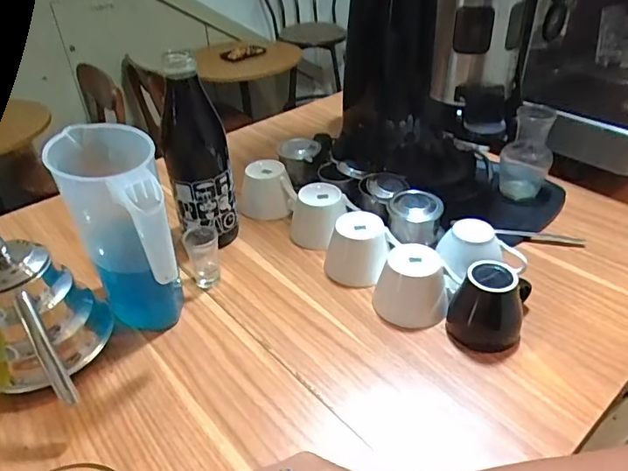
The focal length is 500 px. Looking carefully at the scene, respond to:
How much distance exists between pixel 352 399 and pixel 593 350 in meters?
0.269

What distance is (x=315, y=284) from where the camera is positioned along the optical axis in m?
0.645

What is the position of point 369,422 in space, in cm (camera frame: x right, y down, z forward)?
(5.3, 17.9, 47.8)

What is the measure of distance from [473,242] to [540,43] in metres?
0.469

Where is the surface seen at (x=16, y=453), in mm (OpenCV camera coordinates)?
(-280, 205, 469)

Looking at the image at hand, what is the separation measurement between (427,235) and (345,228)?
0.404 feet

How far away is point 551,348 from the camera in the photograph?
0.543 metres

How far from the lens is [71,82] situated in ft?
8.515

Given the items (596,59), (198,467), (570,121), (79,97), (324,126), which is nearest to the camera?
(198,467)

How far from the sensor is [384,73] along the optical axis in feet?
2.852

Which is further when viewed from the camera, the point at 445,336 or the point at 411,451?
the point at 445,336

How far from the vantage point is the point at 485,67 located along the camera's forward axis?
2.301 feet

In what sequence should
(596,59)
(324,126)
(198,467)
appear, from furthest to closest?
(324,126) → (596,59) → (198,467)

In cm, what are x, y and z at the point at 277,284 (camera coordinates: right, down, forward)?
(-4.7, 6.3, 65.1)

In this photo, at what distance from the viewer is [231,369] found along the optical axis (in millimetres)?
538

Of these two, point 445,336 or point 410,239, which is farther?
point 410,239

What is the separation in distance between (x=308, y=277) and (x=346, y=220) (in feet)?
0.297

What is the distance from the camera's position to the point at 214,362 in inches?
21.57

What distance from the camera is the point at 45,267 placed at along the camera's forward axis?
0.523 m

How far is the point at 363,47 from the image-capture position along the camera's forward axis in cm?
84.4

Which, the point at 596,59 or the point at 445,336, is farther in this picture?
the point at 596,59

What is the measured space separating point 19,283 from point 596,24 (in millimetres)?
1047

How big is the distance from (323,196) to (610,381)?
0.411 m
